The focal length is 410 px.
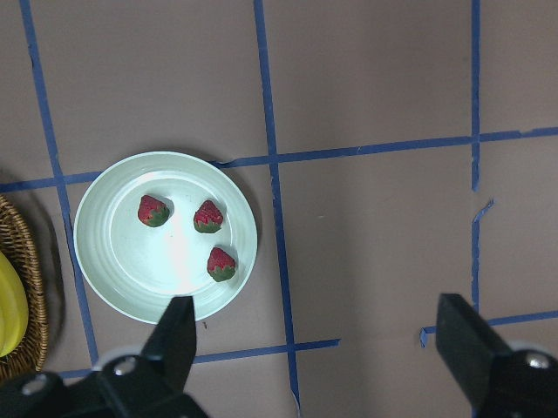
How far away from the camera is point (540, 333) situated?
20.97 inches

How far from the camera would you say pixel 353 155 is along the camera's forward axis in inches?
18.50

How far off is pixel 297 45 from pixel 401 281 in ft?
0.998

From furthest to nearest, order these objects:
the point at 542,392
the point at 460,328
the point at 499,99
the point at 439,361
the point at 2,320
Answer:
the point at 439,361 → the point at 499,99 → the point at 2,320 → the point at 460,328 → the point at 542,392

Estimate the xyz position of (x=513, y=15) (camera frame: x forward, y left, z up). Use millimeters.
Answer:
(455, -254, 216)

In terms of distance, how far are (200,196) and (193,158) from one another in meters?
0.049

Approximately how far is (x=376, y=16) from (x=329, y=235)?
25.0 cm

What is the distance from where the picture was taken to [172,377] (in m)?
0.114

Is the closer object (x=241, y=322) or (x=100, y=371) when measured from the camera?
(x=100, y=371)

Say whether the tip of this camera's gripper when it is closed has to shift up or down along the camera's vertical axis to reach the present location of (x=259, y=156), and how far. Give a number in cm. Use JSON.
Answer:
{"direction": "up", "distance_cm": 9.7}

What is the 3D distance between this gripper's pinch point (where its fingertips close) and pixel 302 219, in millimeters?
322

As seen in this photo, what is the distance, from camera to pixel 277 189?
471 millimetres

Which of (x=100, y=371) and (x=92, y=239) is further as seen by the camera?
(x=92, y=239)

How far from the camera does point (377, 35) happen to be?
44.7cm

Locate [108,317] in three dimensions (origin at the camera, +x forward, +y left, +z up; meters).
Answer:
(0.486, 0.212, -0.131)

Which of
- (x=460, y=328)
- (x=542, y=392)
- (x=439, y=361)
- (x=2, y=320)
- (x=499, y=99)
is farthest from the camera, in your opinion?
(x=439, y=361)

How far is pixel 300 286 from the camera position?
49.6 centimetres

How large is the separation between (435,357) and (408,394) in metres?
0.061

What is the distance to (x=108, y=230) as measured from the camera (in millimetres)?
459

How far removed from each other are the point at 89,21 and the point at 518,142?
19.61 inches

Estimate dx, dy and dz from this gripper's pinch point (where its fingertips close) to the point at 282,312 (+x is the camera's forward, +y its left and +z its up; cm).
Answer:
(34.1, 1.7, -9.0)

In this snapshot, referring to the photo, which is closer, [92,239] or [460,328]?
[460,328]

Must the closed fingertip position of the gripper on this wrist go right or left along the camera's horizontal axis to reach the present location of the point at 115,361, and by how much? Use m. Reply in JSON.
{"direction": "left", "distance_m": 0.054}

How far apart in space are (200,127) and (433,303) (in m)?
0.355

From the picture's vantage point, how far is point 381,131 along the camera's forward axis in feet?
1.532

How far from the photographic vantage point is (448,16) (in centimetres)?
45.0

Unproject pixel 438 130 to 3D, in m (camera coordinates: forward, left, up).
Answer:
(0.472, -0.176, 0.090)
